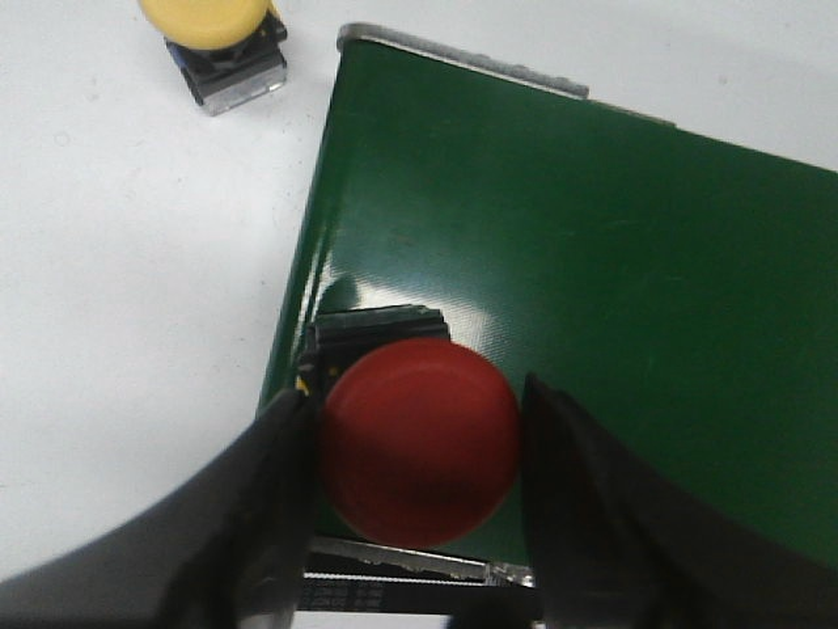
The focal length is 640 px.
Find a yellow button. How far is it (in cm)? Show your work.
Position in the image: (202, 25)
Endpoints: (152, 24), (258, 24)
Span in the image = 258 − 152 = 106 px
True span ≈ 3.0 cm
Distance = focal length × true span / span in the image = 640 × 3.0 / 106 = 18.1 cm
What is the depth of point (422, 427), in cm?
11.5
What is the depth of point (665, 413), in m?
0.211
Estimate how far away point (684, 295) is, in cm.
21.3
